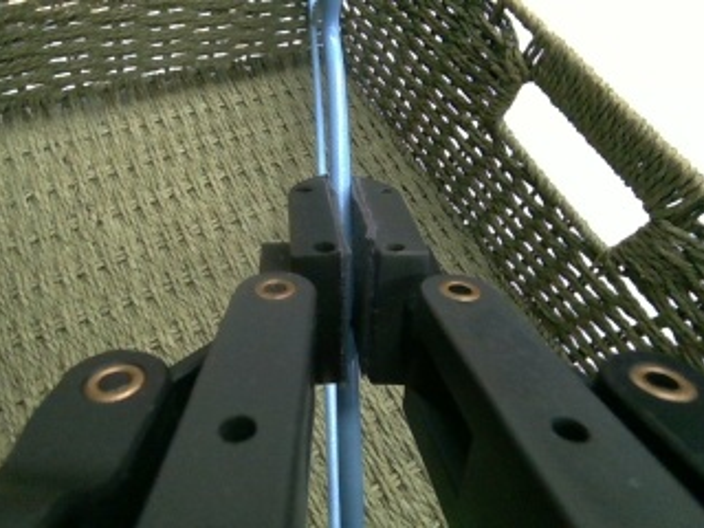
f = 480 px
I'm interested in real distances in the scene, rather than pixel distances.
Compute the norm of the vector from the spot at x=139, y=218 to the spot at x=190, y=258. 3.5 centimeters
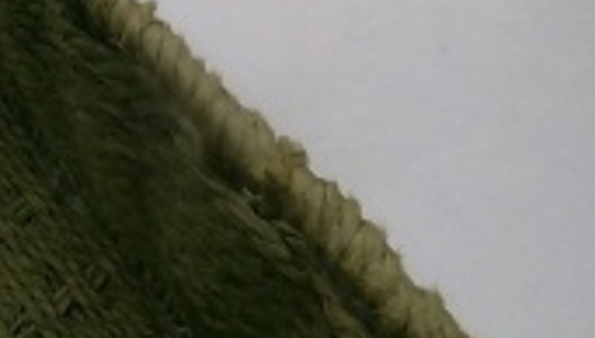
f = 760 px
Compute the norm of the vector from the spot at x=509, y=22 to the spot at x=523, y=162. 5.5 centimeters
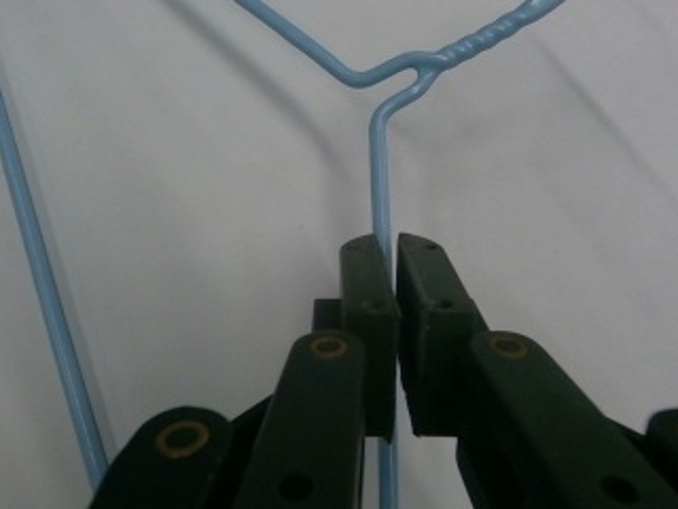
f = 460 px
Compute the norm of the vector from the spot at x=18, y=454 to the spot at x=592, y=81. 21.0 centimeters
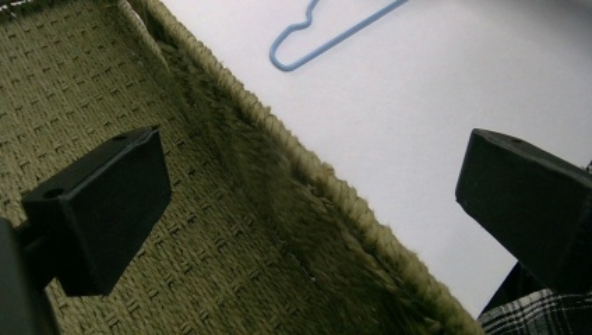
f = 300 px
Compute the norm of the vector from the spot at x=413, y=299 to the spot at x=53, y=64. 30.1 centimeters
